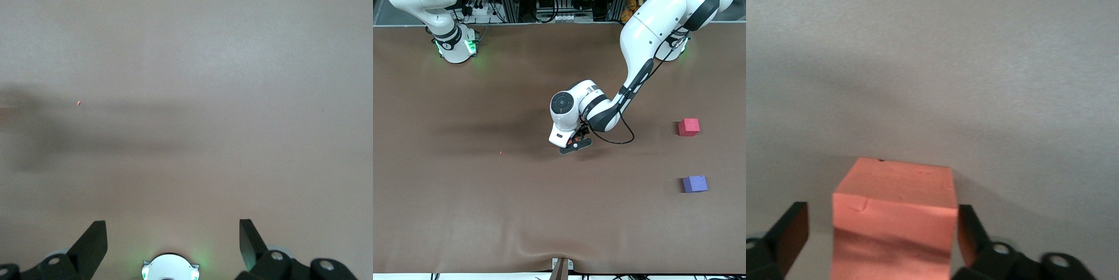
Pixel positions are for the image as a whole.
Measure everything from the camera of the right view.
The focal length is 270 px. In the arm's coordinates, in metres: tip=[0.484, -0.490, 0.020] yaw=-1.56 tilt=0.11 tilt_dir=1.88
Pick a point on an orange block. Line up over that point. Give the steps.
Orange block: pixel (892, 224)
Spot straight below the gripper: (883, 221)
Gap right in the image ≈ 0.010 m
Gap up in the image ≈ 0.016 m
Image right, in the arm's axes = (cos(yaw), sin(yaw)) = (cos(-1.56), sin(-1.56)) = (0.011, -1.000)
Image up, in the arm's axes = (-sin(yaw), cos(yaw)) = (1.000, 0.011)
Move = gap right × image right + gap up × image up = 0.010 × (0.011, -1.000) + 0.016 × (1.000, 0.011) = (0.016, -0.010) m
New position = tip + move = (0.484, -0.490) + (0.016, -0.010) = (0.500, -0.500) m
Distance to move = √(0.016² + (-0.010)²) = 0.019 m
Already lined up (within 0.02 m)? 0.019 < 0.02, so yes
